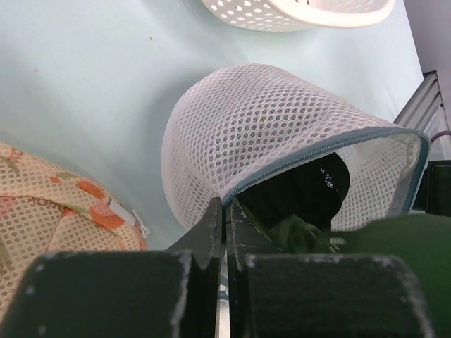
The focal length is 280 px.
Input: how far is the white perforated plastic basket at x=270, y=15 away from the gripper tips
[mm]
Output: Distance from the fingertips to the white perforated plastic basket at x=270, y=15: 176 millimeters.
Input: tcp to the laundry bag at x=252, y=122 along the approach axis, how far
[mm]
Output: Counting only the direction the gripper points, the laundry bag at x=252, y=122 is ahead of the jaw tips by 28 millimeters.
Input: left or right of the jaws: the laundry bag at x=252, y=122
Output: To reach the laundry bag at x=252, y=122, the hand has to go right.
